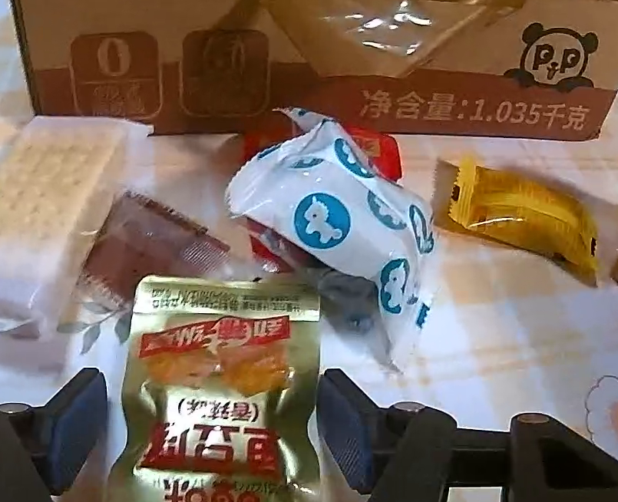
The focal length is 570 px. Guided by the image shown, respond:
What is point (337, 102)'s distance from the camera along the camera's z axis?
9.74 inches

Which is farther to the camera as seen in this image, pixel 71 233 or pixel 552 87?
pixel 552 87

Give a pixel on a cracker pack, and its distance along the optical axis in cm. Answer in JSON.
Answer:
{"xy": [28, 218], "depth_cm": 17.5}

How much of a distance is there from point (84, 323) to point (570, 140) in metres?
0.260

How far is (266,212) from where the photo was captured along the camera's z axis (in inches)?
6.41

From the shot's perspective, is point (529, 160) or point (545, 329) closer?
point (545, 329)

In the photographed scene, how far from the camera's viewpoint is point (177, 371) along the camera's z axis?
146mm

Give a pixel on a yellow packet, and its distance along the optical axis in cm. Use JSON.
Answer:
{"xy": [523, 218], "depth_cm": 22.2}

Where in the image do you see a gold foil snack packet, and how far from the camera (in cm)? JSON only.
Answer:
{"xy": [223, 402], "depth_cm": 14.2}

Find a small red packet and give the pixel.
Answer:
(377,149)

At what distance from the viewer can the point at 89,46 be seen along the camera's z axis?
0.204m

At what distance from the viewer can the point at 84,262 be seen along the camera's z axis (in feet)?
0.602

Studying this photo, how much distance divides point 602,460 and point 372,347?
0.356ft

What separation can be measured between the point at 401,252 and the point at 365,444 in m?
0.080

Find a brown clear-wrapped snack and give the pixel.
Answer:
[147,249]

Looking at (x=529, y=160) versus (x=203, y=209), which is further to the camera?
(x=529, y=160)

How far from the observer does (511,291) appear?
0.212 metres

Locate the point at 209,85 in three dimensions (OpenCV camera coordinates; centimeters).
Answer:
(-4.0, -6.9, 23.0)

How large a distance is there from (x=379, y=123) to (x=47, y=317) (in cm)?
17.0

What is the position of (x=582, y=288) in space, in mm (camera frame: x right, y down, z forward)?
(113, 15, 218)

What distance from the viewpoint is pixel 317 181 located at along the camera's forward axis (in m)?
0.169

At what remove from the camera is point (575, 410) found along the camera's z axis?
17.9 cm
